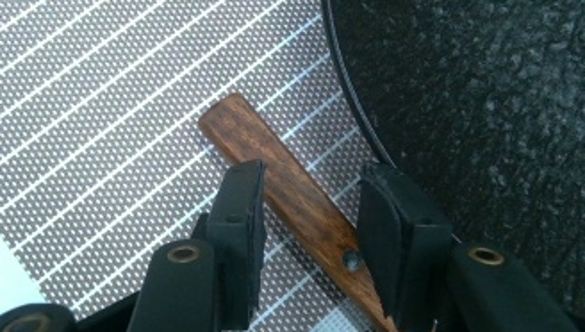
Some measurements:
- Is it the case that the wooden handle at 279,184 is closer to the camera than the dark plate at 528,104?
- yes
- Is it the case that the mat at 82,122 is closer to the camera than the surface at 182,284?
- no
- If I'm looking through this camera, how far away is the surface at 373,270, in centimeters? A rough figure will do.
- It's 9 centimeters away.
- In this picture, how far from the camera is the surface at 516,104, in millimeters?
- 122 millimeters or so.
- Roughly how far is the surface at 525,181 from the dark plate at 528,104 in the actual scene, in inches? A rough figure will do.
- The distance is about 1 inch.
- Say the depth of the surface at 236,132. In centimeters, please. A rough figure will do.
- Roughly 10 centimeters from the viewpoint.
